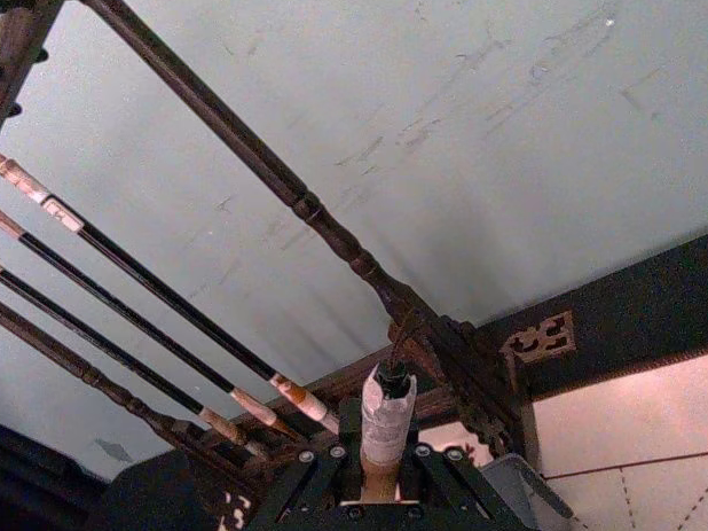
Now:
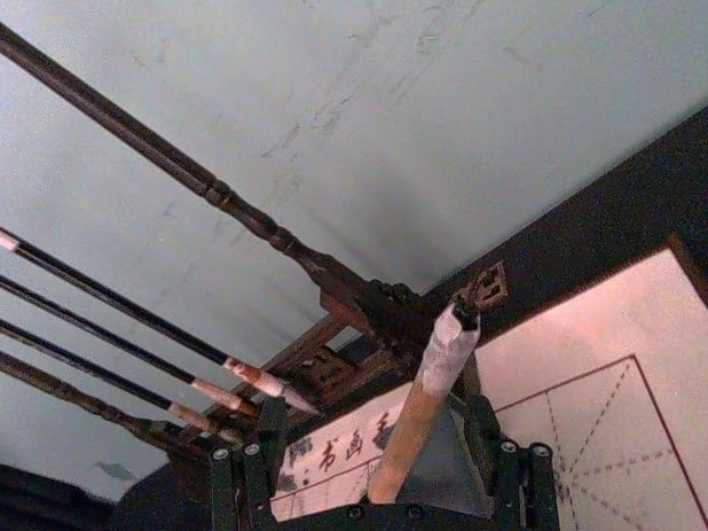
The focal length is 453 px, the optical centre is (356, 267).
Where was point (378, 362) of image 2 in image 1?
[432, 403]
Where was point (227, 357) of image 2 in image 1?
[274, 373]
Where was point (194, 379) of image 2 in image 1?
[233, 388]
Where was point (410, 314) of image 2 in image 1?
[475, 357]
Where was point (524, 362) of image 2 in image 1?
[593, 429]
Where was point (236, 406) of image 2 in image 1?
[271, 422]
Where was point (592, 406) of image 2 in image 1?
[681, 498]
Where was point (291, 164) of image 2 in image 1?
[364, 177]
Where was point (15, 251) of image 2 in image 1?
[79, 233]
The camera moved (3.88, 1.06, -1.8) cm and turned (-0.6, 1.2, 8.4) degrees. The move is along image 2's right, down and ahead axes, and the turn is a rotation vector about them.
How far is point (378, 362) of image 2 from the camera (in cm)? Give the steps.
Same point in image 1: (432, 403)
Lens distortion: small
Without the rotation = (432, 403) rotated by (0.6, -1.2, -8.4) degrees = (441, 386)
Shift in x = 441 − 378 = 63 px
Pixels from centre = 441 − 356 = 85 px
Depth = (focal length × move right − pixels from centre × move ahead) / shift = (453 × 3.88 − 85 × (-1.8)) / 63 = (1757.64 − (-153)) / 63 = 1910.64 / 63 = 30.3 cm
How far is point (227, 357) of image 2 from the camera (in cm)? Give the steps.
Same point in image 1: (274, 373)
Lens distortion: small
Without the rotation = (274, 373) rotated by (0.6, -1.2, -8.4) degrees = (280, 380)
Shift in x = 280 − 227 = 53 px
Pixels from centre = 280 − 356 = -76 px
Depth = (focal length × move right − pixels from centre × move ahead) / shift = (453 × 3.88 − (-76) × (-1.8)) / 53 = (1757.64 − 136.8) / 53 = 1620.84 / 53 = 30.6 cm
